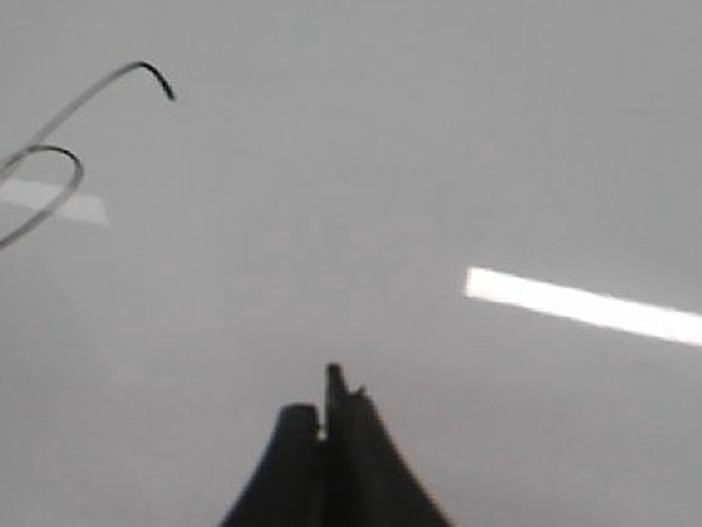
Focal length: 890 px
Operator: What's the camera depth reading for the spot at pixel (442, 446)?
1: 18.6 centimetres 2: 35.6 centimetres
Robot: 2
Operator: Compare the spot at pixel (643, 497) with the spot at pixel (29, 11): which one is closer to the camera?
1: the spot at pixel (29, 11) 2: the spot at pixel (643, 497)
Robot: 2
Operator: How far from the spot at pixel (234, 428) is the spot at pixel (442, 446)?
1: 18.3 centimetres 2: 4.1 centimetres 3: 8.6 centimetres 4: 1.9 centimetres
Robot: 3
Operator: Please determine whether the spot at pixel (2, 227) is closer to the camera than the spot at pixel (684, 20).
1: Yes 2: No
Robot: 2
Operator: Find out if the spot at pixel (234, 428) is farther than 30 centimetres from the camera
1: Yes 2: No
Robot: 1
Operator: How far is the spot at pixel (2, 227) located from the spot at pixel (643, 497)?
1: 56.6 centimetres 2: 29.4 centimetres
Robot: 2
